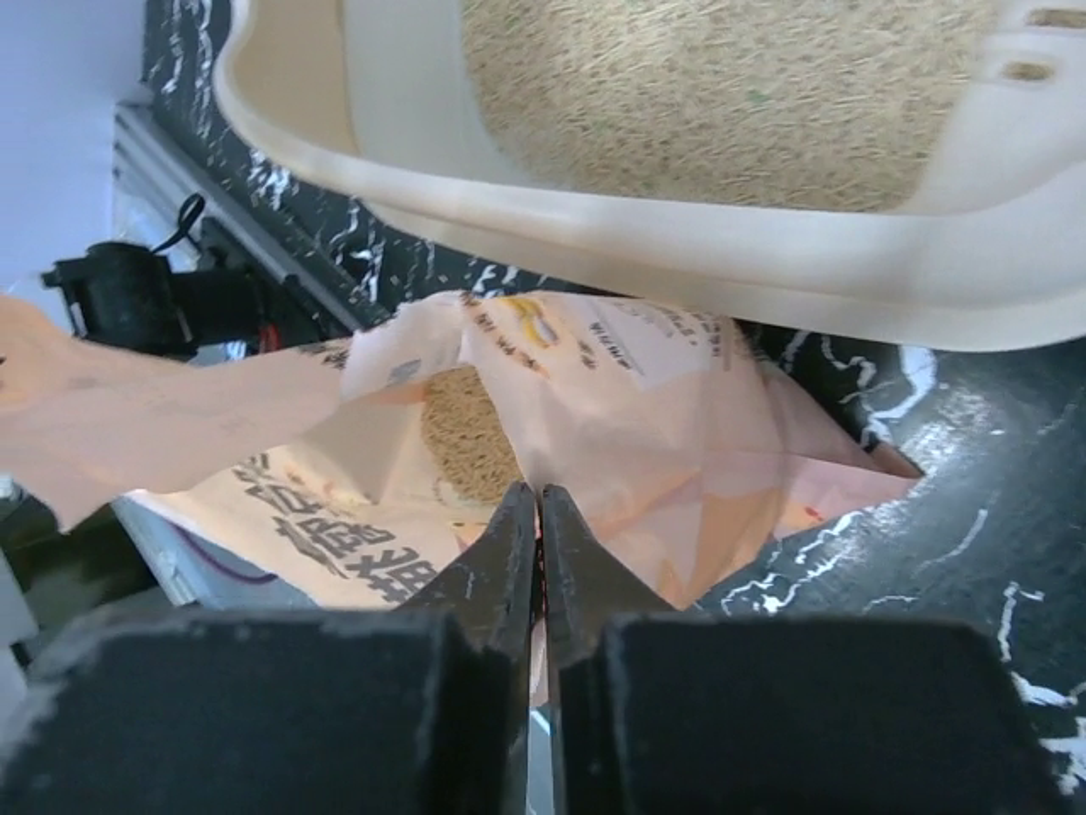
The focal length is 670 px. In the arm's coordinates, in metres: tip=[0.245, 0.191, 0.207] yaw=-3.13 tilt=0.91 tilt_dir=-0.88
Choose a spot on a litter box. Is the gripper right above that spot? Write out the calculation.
Litter box: at (348, 92)
Spot straight below the gripper: (617, 469)
Error right in the picture ≈ -0.206 m
Error up in the picture ≈ 0.138 m
Picture right, in the arm's axes = (cos(yaw), sin(yaw)) = (cos(-3.13), sin(-3.13)) = (-1.000, -0.012)
Picture up, in the arm's axes = (-sin(yaw), cos(yaw)) = (0.012, -1.000)
Move = error right * picture right + error up * picture up = -0.206 * (-1.000, -0.012) + 0.138 * (0.012, -1.000) = (0.208, -0.136) m
New position = tip + move = (0.245, 0.191) + (0.208, -0.136) = (0.453, 0.055) m
Distance to move = sqrt(0.208^2 + (-0.136)^2) = 0.249 m
Lined up (within 0.02 m)? 0.249 >= 0.02, so no
